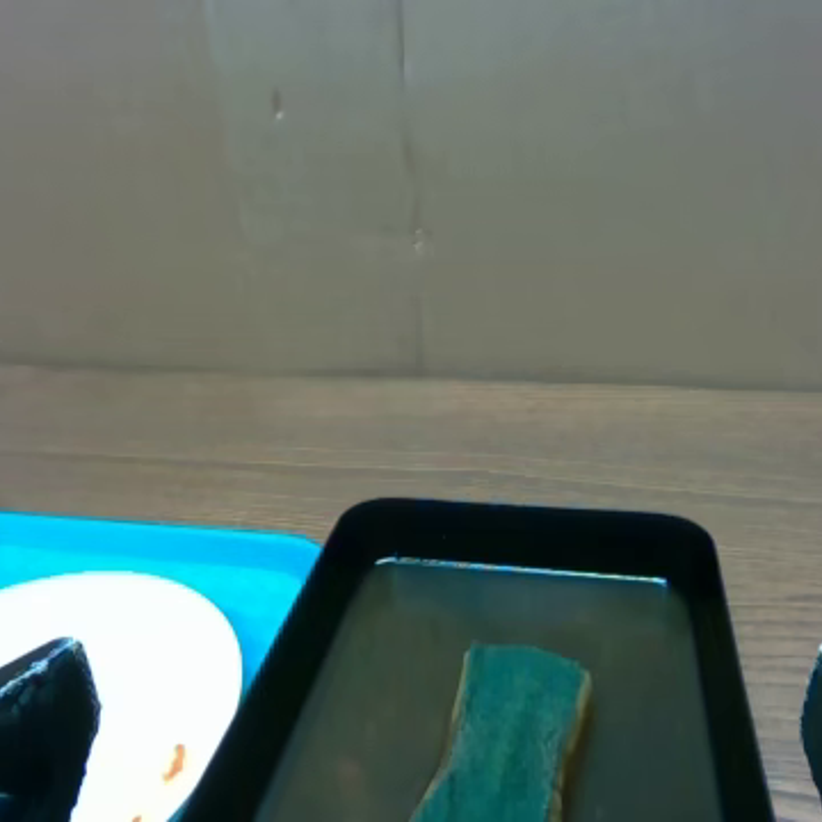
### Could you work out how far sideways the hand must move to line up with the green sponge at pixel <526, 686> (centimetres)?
right 3.1 cm

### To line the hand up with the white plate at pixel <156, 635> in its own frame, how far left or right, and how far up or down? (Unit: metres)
left 0.140 m, down 0.175 m

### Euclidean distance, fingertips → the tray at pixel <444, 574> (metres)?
0.310 m

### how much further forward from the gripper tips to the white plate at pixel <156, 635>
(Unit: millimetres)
204 mm

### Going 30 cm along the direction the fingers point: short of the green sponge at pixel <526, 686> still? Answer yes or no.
no

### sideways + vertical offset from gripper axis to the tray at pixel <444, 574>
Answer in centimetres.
left 0.3 cm, down 17.7 cm

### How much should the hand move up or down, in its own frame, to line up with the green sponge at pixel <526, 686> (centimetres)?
down 15.2 cm

